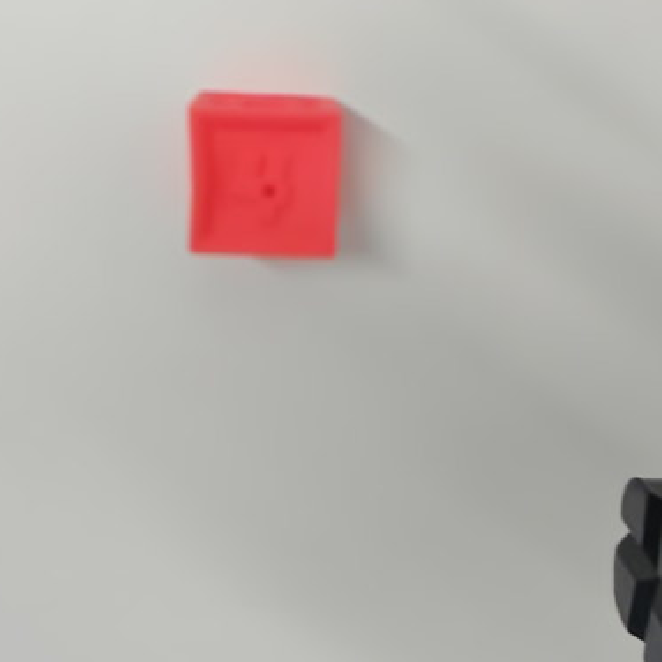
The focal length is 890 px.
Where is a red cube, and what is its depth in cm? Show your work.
Position in the image: (263, 149)
Opposite edges: (260, 255), (267, 96)
Span in pixels = sqrt((267 - 260)^2 + (255 - 96)^2) = 159 px
True span ≈ 5.8 cm
Depth = focal length * true span / span in pixels = 890 * 5.8 / 159 = 32.5 cm
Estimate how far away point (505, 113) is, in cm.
35.5
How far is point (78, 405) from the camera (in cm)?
38.9
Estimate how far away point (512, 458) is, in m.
0.398
